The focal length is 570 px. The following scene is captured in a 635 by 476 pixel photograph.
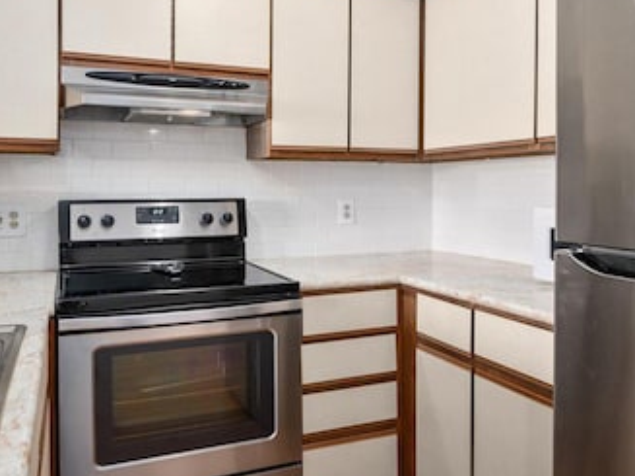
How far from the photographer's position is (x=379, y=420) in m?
2.23

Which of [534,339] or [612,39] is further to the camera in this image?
[534,339]

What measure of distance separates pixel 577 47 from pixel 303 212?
1641 mm

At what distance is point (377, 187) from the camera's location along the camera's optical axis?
9.41ft

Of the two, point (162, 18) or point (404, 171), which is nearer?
point (162, 18)

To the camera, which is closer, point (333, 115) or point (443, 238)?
point (333, 115)

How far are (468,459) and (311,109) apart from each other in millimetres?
1403

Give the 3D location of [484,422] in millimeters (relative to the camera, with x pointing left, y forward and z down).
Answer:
(-512, 1874, 569)

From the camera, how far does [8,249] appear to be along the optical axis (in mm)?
2167

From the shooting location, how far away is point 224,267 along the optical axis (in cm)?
229

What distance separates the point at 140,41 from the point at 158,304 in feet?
3.18

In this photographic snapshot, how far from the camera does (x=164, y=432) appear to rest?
185cm

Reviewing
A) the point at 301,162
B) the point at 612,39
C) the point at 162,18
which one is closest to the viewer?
the point at 612,39

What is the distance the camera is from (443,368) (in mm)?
2040

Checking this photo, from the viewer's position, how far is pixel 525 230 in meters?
2.45

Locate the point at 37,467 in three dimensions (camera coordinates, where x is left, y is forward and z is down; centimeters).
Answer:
(46, 92, 37)

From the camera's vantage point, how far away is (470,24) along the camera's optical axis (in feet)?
7.39

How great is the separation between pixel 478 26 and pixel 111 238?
1.65 meters

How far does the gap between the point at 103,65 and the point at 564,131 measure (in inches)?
60.3

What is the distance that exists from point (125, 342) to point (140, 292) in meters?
0.16

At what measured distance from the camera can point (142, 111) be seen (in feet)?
6.70

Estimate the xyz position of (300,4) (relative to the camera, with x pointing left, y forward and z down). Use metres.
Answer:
(0.08, 2.28, -0.95)

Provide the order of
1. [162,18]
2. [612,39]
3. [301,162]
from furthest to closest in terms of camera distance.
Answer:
[301,162] → [162,18] → [612,39]
